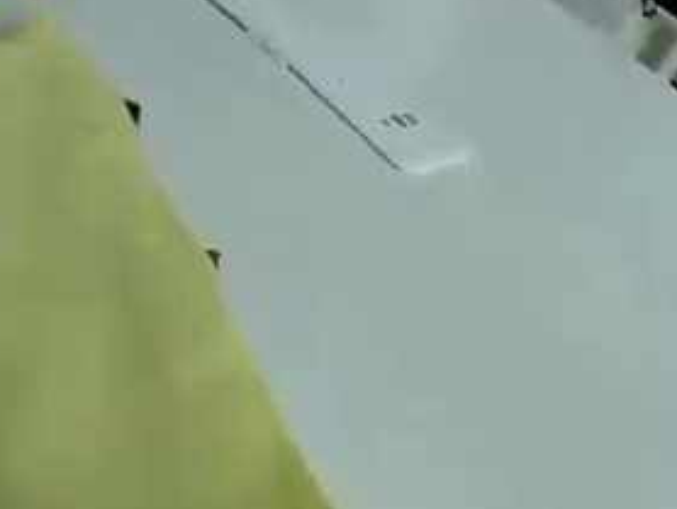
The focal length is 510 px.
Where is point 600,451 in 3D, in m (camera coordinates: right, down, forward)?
(0.107, 0.080, 0.182)

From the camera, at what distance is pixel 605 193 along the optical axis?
321 mm

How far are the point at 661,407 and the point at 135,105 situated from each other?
11.95 inches

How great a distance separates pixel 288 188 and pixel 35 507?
0.565 ft

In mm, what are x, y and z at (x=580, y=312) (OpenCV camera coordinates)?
(119, 28, 234)

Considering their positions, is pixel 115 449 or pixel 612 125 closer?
pixel 115 449

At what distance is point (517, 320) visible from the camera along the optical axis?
22.0 centimetres

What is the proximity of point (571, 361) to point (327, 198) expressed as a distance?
135mm

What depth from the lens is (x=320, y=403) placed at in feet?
0.561

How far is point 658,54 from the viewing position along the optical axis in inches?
80.67

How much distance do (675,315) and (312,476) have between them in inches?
9.25

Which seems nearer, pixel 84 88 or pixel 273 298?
pixel 273 298

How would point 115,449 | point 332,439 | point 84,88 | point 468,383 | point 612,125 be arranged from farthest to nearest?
point 612,125
point 84,88
point 468,383
point 332,439
point 115,449

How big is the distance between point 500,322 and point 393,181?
0.092 meters

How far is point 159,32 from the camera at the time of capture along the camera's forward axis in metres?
0.319

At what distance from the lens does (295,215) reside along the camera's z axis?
0.228 metres

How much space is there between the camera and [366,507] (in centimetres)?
14.9

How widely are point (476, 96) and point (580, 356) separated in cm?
22.1

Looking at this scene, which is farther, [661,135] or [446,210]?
[661,135]

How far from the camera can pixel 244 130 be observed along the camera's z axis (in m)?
0.263

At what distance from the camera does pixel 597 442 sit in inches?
7.26

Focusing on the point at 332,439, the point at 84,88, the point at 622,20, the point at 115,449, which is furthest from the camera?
the point at 622,20

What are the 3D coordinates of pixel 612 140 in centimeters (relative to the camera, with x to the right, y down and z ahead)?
(23.1, -10.2, 39.0)
